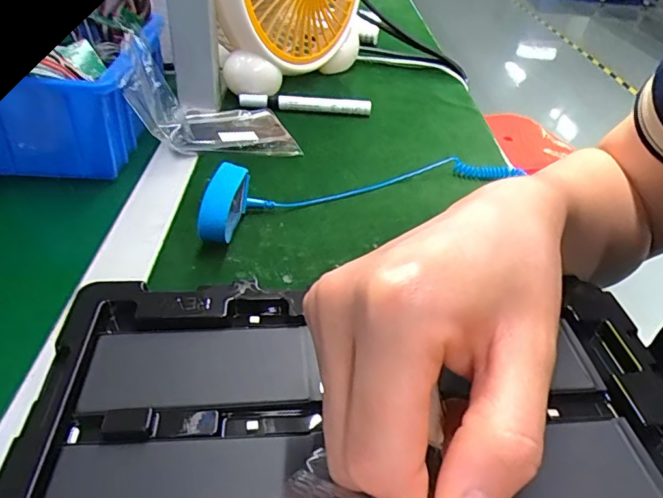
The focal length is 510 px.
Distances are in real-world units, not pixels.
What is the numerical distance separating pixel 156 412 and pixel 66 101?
0.271 metres

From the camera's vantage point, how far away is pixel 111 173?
1.368 feet

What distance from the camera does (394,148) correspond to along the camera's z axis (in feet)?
1.661

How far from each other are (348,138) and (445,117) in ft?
0.426

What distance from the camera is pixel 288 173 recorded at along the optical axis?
1.459 ft

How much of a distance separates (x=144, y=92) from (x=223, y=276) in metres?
0.180

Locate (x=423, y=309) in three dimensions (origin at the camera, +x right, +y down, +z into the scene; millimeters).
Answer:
(24, 16, 129)

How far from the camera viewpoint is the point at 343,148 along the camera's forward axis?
0.487 metres

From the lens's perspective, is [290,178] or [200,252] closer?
[200,252]

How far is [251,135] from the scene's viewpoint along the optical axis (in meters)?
0.472

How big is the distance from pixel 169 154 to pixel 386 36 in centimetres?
43.7

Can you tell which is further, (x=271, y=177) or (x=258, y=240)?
(x=271, y=177)

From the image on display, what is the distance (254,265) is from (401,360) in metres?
0.232

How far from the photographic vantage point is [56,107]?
37.5cm

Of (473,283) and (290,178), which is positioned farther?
(290,178)

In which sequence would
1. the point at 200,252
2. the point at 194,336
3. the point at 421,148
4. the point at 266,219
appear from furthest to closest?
the point at 421,148
the point at 266,219
the point at 200,252
the point at 194,336

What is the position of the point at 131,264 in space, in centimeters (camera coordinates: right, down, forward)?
(-13.4, 1.1, 33.8)

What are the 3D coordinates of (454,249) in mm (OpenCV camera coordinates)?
(36, 0, 146)

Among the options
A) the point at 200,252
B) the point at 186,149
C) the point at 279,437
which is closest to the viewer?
the point at 279,437

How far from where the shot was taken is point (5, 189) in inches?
16.45

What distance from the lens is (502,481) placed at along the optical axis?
0.124 meters

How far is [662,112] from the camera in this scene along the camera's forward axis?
0.281 m

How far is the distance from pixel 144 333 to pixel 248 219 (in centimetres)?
16.4
